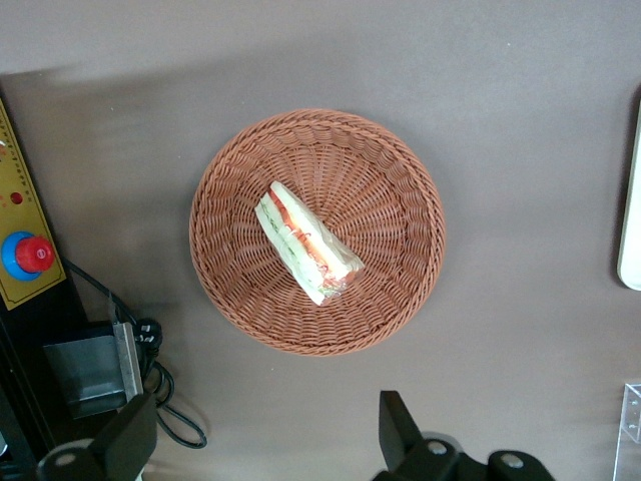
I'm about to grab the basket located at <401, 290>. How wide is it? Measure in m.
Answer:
0.289 m.
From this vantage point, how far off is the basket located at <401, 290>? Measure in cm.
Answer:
47.5 cm.
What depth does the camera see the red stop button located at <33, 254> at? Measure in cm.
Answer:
44.5 cm.
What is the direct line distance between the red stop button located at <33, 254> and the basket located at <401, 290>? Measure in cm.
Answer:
43.2 cm.
